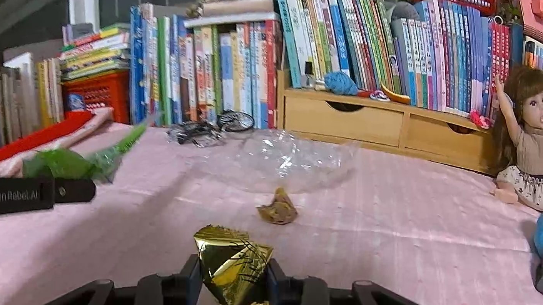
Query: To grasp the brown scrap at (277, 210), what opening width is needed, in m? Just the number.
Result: 0.033
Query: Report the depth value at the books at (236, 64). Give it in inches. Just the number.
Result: 22.6
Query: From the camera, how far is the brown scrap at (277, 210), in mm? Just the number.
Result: 282
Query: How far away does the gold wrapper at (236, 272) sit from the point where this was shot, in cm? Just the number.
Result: 12.5
